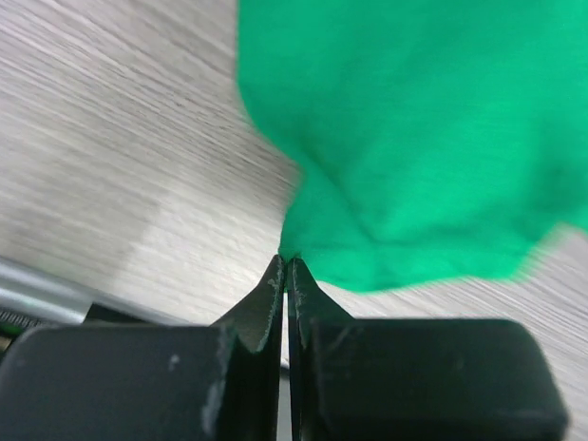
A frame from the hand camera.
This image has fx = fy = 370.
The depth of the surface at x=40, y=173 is 0.156 m.
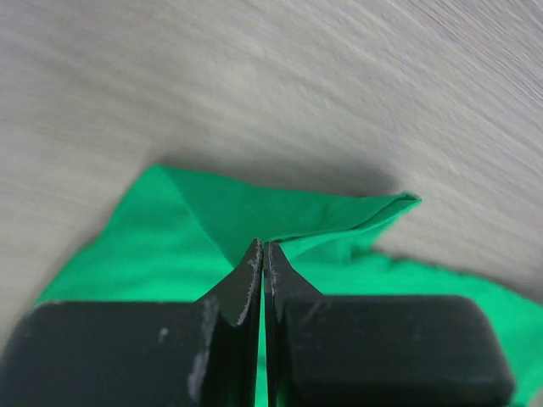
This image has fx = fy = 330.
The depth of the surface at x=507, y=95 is 0.297 m.
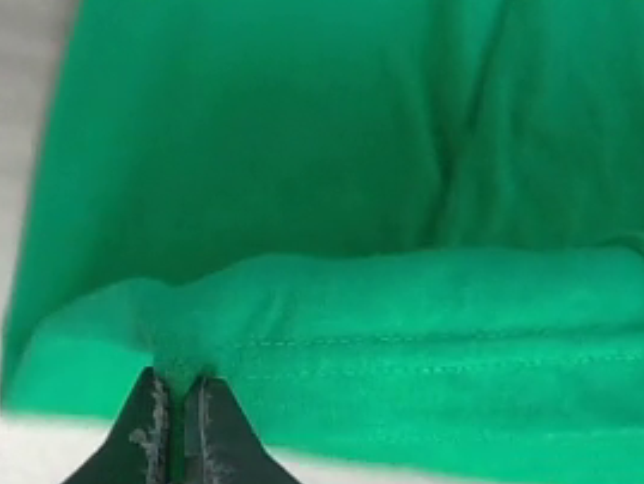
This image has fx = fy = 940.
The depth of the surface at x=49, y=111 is 0.251 m.
